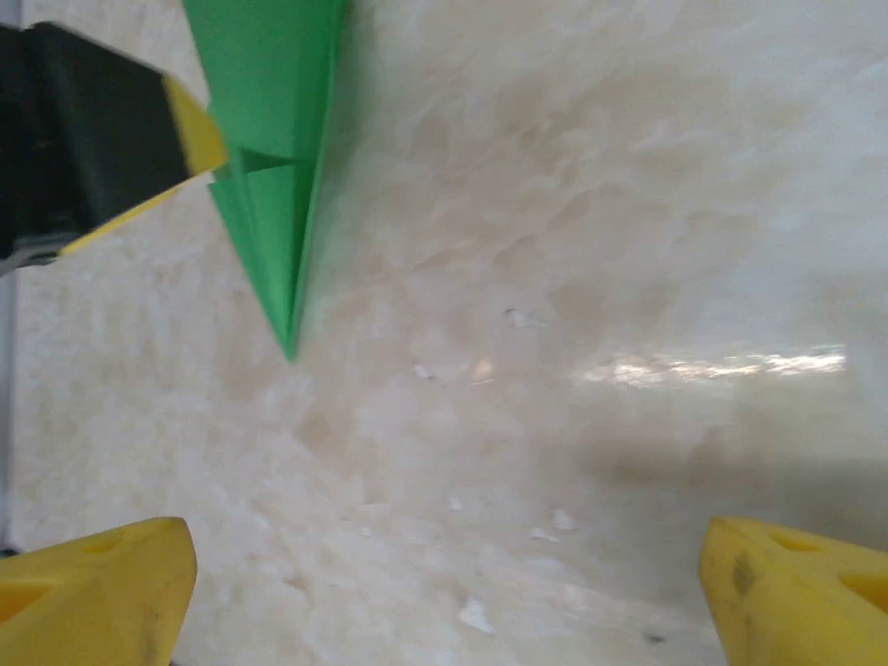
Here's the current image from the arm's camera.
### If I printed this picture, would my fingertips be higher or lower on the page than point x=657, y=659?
Higher.

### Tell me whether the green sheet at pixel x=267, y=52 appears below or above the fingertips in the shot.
Above.

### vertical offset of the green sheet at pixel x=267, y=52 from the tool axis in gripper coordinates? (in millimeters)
Up: 83 millimeters.

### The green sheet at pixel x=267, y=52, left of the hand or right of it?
Left.

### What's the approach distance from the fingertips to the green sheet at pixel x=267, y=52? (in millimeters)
Approx. 215 millimeters.

